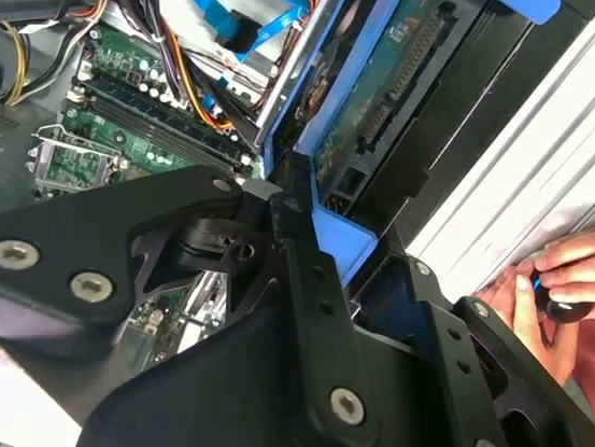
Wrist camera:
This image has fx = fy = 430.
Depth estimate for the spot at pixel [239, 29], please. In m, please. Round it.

Approx. 0.17 metres

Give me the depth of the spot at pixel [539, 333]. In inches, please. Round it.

Approx. 16 inches

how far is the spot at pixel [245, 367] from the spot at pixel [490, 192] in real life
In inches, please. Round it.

Approx. 15 inches

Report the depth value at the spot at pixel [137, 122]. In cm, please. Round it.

Approx. 36 centimetres

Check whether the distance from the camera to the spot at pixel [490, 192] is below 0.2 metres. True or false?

False

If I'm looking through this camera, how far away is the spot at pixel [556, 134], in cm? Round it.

Approx. 38 centimetres

